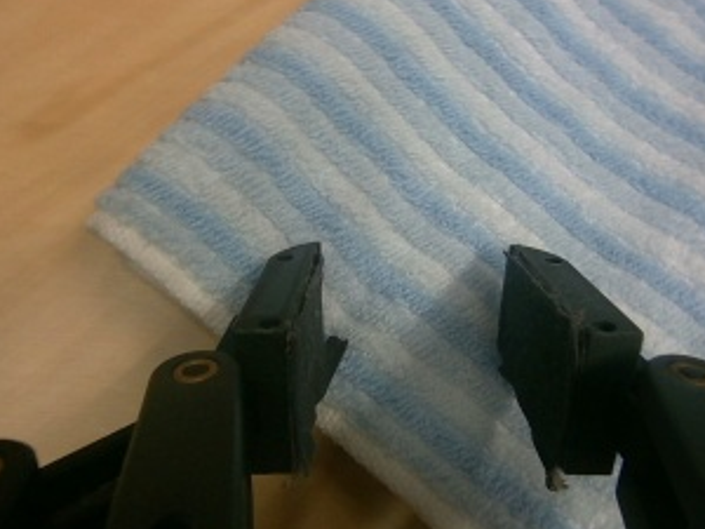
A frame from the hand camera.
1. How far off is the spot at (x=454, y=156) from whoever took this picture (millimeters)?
Approximately 126mm.
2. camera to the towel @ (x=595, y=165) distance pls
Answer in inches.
Approximately 5.3in.
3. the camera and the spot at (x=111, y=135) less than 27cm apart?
Yes.
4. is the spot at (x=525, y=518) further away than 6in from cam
No.
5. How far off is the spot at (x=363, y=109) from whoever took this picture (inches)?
Approximately 4.9in.
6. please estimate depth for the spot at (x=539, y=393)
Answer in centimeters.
Approximately 8.3cm.
